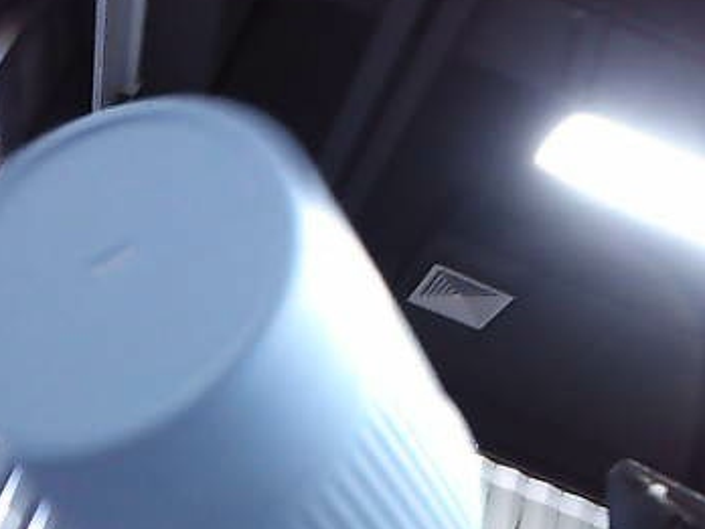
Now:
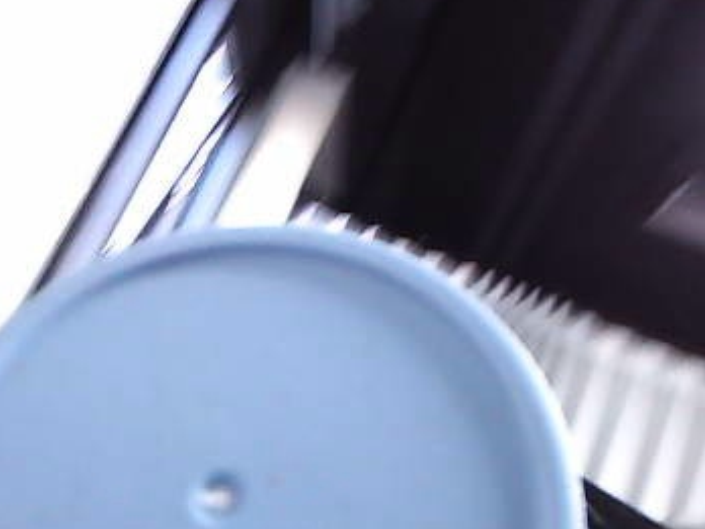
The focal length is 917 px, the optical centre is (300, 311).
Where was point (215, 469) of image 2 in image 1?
moved
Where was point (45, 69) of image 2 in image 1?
out of view
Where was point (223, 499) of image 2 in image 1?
moved
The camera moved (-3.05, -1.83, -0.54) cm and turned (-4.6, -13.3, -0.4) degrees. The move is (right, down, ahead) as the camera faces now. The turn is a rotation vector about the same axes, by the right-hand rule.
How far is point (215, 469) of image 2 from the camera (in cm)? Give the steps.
In image 1: it moved, so can't triangulate
Depth ≈ 8.2 cm
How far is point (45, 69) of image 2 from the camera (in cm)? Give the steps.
In image 1: out of view, so can't triangulate
Depth ≈ 121.2 cm
